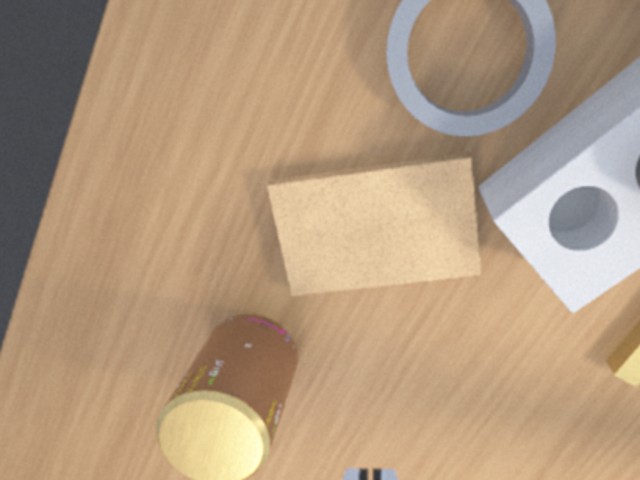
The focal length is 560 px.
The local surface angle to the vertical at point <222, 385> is 1°.
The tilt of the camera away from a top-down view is 22°.
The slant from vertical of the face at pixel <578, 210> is 90°.
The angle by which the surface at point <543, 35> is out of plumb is 90°.
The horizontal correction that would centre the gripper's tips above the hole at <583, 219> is 4 in.
